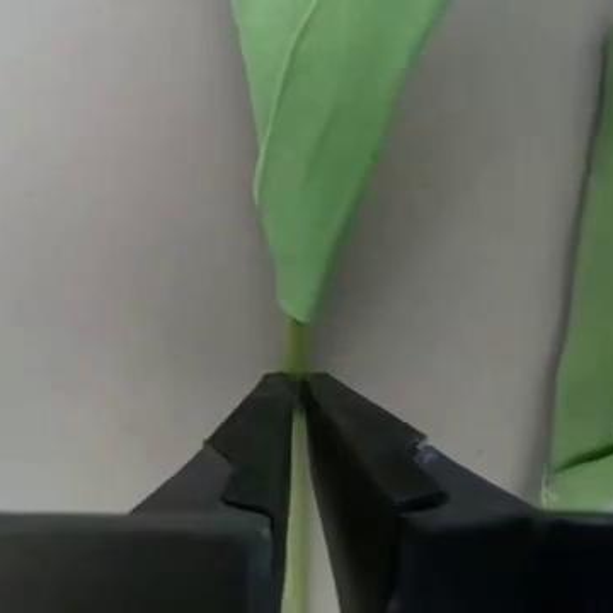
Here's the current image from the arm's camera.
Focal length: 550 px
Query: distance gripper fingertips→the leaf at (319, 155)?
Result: around 4.8 centimeters
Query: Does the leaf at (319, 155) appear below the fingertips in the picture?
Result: no
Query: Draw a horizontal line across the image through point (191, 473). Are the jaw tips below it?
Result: no
